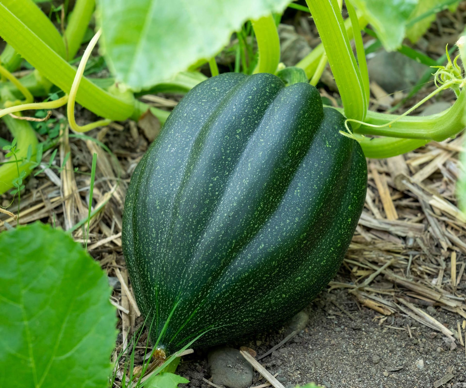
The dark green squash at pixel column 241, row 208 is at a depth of 36.6 cm.
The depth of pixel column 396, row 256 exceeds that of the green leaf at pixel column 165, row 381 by 11.9 cm.
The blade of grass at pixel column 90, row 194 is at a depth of 40.1 cm.
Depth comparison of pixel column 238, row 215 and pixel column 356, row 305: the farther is pixel column 356, row 305.
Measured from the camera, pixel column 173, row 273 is 36.3 cm away.
